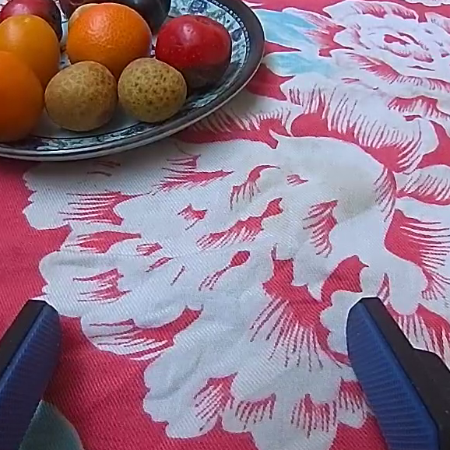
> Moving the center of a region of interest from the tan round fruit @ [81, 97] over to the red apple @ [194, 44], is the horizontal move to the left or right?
right
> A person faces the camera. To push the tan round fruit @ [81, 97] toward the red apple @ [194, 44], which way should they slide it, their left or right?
left
